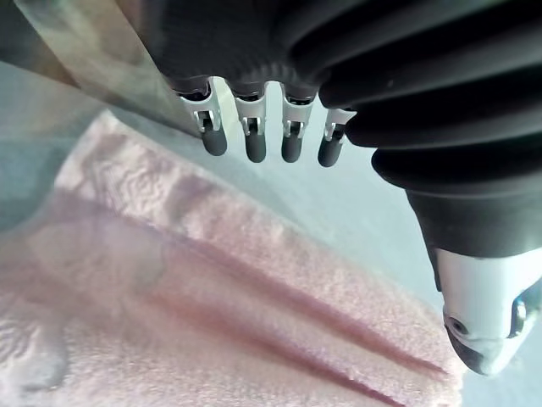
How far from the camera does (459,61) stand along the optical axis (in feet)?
0.152

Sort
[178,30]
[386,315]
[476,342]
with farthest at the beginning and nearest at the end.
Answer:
1. [386,315]
2. [476,342]
3. [178,30]

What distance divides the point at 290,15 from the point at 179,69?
44 millimetres

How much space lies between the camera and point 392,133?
2.51 inches

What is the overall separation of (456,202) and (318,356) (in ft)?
0.682

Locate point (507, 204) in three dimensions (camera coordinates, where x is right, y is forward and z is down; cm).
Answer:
(5.5, 6.1, -0.2)

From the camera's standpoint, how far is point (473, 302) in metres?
0.086

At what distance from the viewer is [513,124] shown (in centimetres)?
4.8

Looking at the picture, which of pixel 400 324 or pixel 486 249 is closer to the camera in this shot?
pixel 486 249

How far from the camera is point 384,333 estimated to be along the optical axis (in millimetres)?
247

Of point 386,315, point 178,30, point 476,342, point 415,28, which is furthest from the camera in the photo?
point 386,315

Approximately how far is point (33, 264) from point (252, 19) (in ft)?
0.779

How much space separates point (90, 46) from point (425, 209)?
0.282 metres

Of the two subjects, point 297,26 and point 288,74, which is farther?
point 288,74

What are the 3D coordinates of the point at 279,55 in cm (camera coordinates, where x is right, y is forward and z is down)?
(0.1, 7.0, -4.2)

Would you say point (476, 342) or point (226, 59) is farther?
point (476, 342)

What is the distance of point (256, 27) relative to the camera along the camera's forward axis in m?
0.063

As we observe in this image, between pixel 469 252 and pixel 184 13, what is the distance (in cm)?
10.0

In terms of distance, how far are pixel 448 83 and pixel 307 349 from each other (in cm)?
23.0

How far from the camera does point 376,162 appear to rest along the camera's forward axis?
80 mm

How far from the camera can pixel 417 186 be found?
0.225 ft

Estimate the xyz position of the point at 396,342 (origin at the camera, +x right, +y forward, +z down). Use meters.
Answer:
(0.115, 0.248, 0.126)

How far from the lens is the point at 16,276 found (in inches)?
7.34
